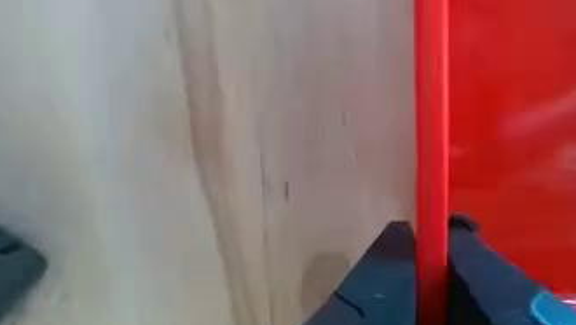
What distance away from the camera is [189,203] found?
6.90 inches

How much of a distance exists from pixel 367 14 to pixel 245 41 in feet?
0.116

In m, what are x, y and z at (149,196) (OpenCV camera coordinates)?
(-0.041, 0.010, 0.177)

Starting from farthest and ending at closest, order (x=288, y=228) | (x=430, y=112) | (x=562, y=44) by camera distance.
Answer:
(x=288, y=228), (x=562, y=44), (x=430, y=112)

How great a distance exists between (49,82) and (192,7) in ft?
0.157

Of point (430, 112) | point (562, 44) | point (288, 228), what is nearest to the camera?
point (430, 112)

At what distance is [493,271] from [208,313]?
12.1 centimetres

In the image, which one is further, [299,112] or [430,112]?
[299,112]

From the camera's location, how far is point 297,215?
6.73 inches

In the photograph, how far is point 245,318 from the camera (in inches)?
7.13

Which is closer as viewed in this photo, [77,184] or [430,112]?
[430,112]

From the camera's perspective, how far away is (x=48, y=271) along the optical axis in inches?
7.36

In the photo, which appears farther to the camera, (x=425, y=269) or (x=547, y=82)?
(x=547, y=82)

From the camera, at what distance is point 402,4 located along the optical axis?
0.501 feet

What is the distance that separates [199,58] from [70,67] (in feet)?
0.124

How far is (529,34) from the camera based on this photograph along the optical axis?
0.481 feet

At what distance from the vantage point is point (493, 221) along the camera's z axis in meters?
0.159

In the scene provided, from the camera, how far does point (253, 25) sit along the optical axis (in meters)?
0.160

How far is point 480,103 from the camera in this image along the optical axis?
0.152m

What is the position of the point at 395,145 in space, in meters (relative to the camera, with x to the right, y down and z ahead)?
(0.032, -0.005, 0.162)

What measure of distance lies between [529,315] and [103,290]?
0.490 feet

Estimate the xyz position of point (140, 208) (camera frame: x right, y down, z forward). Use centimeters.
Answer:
(-4.3, 1.4, 17.8)

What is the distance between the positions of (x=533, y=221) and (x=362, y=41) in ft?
0.238
